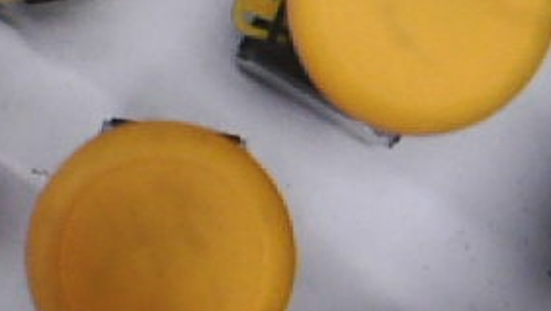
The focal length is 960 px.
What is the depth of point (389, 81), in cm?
13.4
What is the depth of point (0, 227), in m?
0.207
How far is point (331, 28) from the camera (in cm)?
13.4
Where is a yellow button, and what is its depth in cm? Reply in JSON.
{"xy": [159, 245], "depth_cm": 13.4}
